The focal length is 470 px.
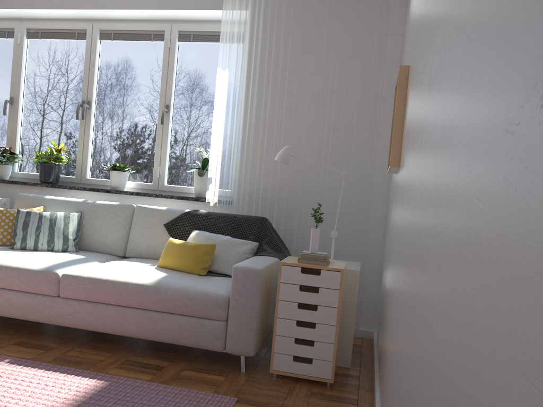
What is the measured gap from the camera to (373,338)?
11.2 ft

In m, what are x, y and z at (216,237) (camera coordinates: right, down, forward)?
(-0.37, 0.18, 3.18)

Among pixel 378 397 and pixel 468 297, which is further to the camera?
pixel 378 397

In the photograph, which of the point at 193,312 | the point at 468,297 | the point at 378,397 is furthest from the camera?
the point at 193,312

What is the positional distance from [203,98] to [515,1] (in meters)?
3.75

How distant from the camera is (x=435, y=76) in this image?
1.17 meters

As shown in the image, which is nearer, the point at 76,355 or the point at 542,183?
the point at 542,183

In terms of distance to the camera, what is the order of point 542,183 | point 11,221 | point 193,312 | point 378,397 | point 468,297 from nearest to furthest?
point 542,183, point 468,297, point 378,397, point 193,312, point 11,221

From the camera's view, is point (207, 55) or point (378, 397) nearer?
point (378, 397)

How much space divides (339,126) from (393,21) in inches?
34.5

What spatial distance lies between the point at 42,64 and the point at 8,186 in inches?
46.7

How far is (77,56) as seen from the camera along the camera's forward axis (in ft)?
14.1

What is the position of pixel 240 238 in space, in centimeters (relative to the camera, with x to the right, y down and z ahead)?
(-22, 19, 333)

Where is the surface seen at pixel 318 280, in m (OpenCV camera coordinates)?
(0.25, 0.37, 2.51)

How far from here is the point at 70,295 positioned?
9.11 feet

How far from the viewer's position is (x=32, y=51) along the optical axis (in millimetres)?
4411

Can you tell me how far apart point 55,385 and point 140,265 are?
0.99 m

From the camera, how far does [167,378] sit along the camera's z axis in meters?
2.44

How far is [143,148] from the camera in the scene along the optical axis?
13.7 ft

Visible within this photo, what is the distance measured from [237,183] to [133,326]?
1429 millimetres

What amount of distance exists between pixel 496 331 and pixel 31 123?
4775mm

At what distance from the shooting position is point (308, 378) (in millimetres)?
2526

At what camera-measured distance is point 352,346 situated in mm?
3038
